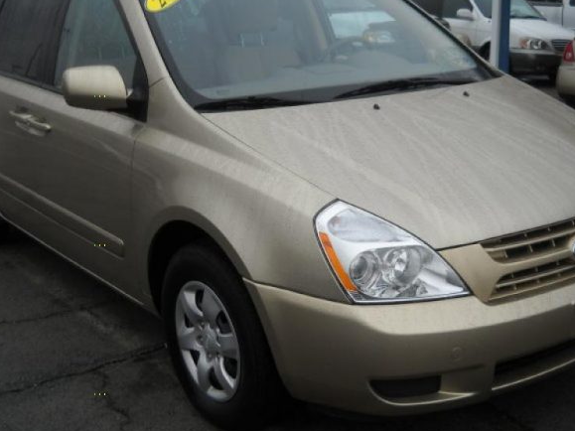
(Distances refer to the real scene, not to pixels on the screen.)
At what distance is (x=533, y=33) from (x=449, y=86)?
11672 mm

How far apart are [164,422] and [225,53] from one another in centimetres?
147

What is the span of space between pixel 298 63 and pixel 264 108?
0.43 metres

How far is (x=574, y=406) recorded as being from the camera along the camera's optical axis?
331 centimetres

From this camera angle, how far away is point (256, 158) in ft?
9.67

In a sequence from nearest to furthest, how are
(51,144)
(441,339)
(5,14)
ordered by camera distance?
(441,339) → (51,144) → (5,14)

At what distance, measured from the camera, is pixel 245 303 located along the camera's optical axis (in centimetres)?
289

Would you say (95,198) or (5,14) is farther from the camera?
(5,14)

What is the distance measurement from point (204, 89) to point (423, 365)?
1402 mm

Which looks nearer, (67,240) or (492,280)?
(492,280)

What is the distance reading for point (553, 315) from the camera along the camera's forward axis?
9.01 ft

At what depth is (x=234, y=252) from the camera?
2.87 m

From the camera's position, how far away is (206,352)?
10.5 feet

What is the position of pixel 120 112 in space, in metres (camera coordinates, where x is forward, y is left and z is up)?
(3.56, 0.68, 0.42)

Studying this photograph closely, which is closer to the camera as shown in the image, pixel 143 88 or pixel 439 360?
pixel 439 360

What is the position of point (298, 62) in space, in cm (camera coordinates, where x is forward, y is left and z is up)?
(364, -5, 64)

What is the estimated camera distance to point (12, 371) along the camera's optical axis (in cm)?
381

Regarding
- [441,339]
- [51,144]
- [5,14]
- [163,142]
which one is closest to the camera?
[441,339]

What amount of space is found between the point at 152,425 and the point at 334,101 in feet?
4.64

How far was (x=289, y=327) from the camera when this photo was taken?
273cm

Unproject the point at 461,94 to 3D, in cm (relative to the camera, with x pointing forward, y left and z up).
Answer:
(360, -72, 50)

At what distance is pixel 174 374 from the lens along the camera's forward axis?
147 inches

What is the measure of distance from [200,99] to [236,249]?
726 millimetres
